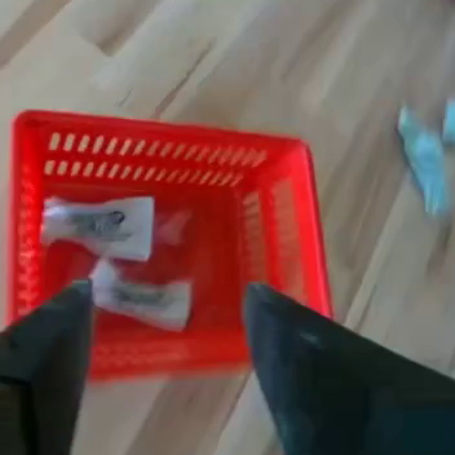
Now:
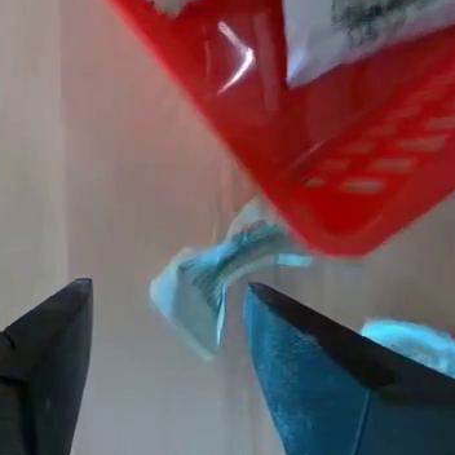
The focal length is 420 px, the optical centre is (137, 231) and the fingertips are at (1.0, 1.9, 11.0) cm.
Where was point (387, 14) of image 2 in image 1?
[129, 301]
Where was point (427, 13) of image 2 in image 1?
[145, 313]
